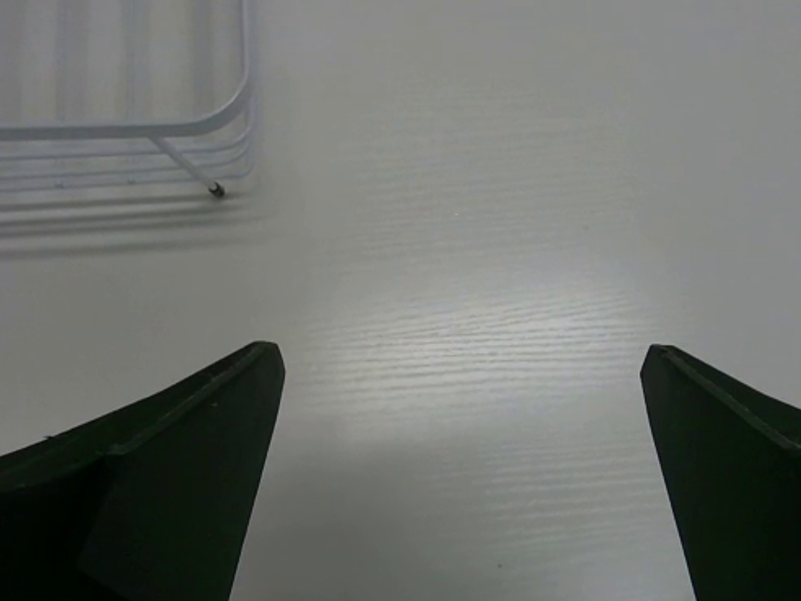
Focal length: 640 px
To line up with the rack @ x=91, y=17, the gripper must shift left.
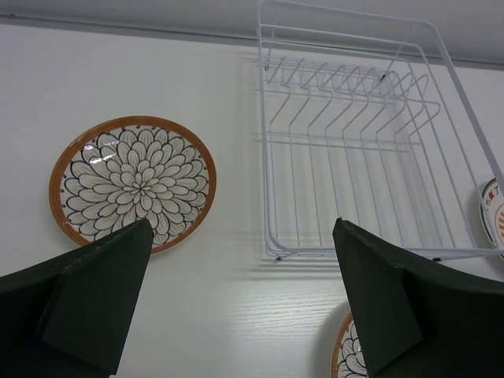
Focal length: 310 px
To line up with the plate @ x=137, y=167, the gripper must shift left.
